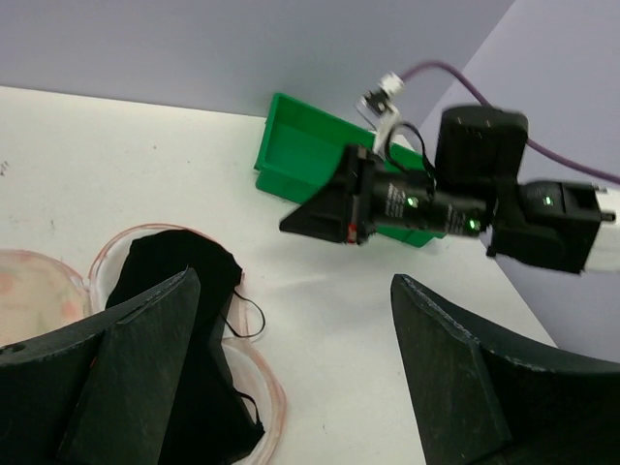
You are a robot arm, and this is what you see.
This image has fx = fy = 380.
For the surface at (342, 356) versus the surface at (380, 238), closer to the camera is the surface at (342, 356).
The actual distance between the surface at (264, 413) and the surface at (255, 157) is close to 44.4 cm.
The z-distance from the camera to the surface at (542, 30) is 75.8 cm.
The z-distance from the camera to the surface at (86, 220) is 48.3 cm.
